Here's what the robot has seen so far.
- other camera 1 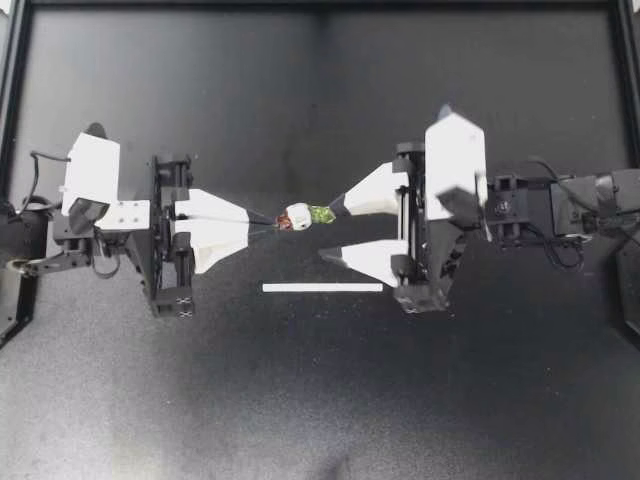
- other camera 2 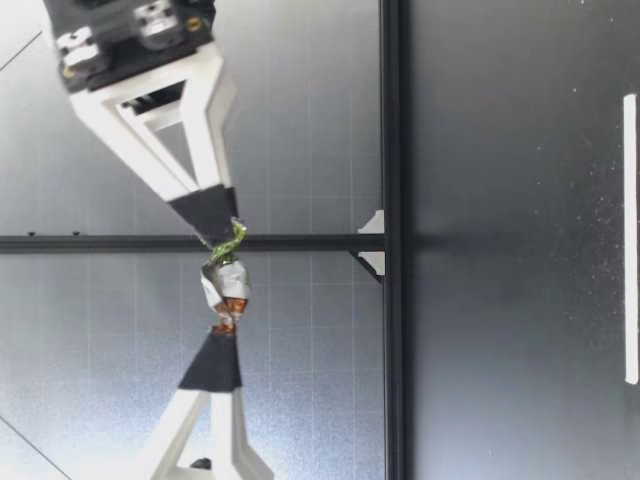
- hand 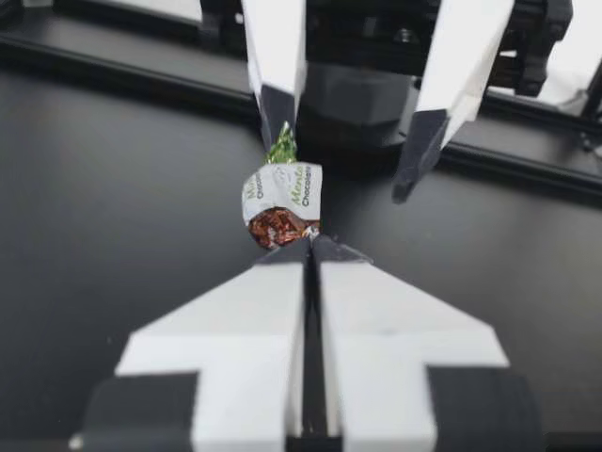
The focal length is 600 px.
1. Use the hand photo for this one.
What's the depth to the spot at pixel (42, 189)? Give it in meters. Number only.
0.477
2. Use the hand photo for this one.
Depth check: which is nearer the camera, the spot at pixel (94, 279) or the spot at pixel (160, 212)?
spot at pixel (94, 279)
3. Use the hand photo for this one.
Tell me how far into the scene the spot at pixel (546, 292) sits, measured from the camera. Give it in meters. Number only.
0.492
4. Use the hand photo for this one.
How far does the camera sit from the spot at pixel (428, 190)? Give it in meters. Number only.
0.581
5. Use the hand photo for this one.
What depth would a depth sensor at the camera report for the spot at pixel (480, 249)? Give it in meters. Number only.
0.523
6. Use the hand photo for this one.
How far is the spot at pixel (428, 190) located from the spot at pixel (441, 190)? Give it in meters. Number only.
0.015
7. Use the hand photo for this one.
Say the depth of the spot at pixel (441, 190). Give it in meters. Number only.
0.586
